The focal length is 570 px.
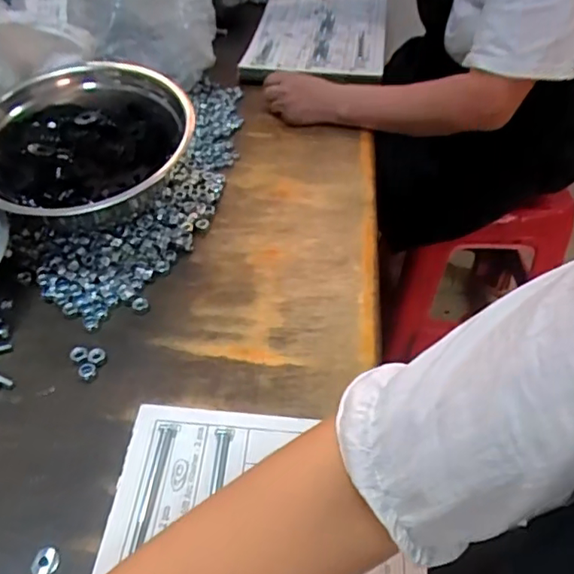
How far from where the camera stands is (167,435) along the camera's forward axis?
48.6 cm

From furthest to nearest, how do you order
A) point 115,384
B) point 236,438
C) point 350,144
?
point 350,144, point 115,384, point 236,438

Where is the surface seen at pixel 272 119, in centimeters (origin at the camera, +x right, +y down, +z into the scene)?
(-2.2, -25.4, 87.4)

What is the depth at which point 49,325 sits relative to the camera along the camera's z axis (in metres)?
0.587

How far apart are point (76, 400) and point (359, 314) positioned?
0.290 metres

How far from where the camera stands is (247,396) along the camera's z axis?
1.734 feet

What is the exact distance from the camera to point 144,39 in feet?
2.958

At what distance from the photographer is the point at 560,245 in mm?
1221

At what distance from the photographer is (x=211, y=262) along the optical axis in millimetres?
659

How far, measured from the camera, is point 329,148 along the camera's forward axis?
817 mm

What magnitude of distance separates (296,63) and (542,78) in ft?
1.305

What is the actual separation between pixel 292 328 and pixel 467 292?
3.518 feet

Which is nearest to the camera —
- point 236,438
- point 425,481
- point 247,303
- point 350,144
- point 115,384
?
point 425,481

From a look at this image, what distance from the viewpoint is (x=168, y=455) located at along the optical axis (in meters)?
0.476

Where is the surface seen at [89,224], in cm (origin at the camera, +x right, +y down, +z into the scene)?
(-21.5, -6.8, 62.0)

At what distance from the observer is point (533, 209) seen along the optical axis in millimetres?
1132

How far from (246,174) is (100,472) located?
0.445 metres

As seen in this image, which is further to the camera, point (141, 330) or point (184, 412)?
point (141, 330)

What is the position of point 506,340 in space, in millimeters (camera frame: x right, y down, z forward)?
(99, 24, 264)

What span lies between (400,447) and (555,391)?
0.075 m

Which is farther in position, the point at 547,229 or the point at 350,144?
the point at 547,229

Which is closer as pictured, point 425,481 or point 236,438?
point 425,481

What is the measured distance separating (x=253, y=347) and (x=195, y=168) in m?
0.306
